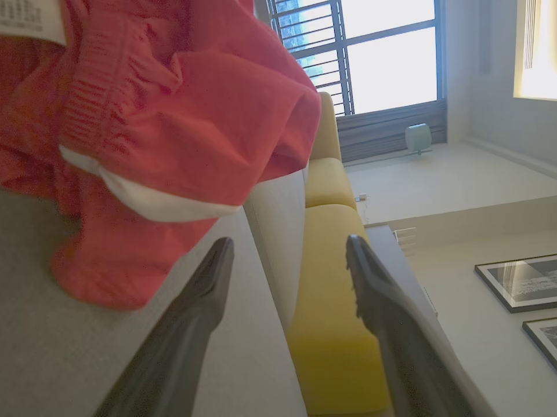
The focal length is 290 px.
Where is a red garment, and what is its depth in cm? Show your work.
Position in the image: (172, 100)
Endpoints: (23, 193), (280, 43)
Size in pixels = √((280 - 23)² + (193 - 43)²) = 298 px
Actual size ≈ 15.7 cm
Depth = focal length × actual size / size in pixels = 290 × 15.7 / 298 = 15.3 cm
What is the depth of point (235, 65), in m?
0.153
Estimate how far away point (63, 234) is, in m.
0.146
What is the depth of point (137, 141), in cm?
13.0
